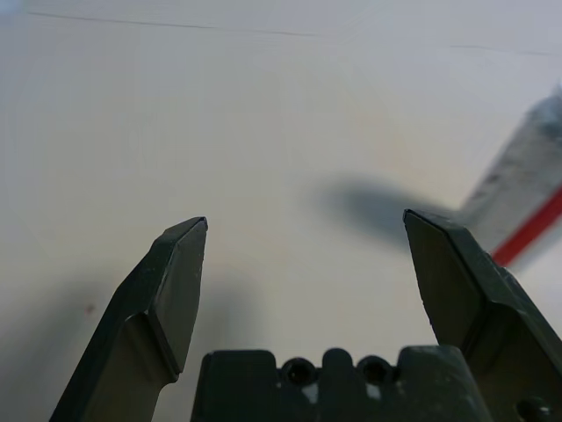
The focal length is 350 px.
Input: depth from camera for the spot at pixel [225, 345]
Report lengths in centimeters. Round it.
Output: I'd estimate 17 centimeters.
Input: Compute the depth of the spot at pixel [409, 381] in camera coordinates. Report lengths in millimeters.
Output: Approximately 60 millimeters.
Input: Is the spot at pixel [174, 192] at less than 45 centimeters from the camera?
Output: Yep
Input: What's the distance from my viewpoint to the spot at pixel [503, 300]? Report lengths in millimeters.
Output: 77 millimeters or so.
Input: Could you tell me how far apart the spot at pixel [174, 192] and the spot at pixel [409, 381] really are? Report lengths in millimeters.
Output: It's about 193 millimeters.
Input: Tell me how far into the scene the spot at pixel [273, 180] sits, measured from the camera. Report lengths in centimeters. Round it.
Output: 25 centimeters from the camera.
